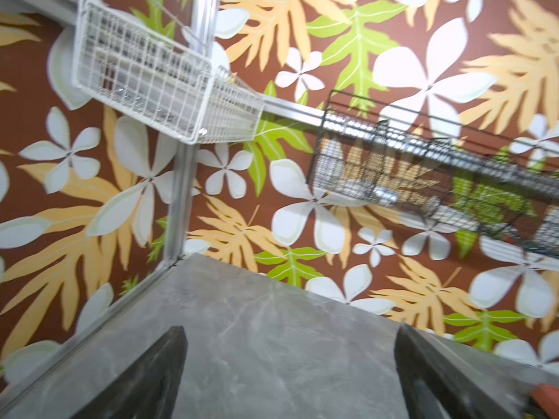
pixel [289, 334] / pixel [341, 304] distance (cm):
18
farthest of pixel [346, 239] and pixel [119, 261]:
pixel [346, 239]
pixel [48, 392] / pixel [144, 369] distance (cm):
36
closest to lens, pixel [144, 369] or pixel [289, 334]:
pixel [144, 369]
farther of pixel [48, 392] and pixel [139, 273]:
pixel [139, 273]
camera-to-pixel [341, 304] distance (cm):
58
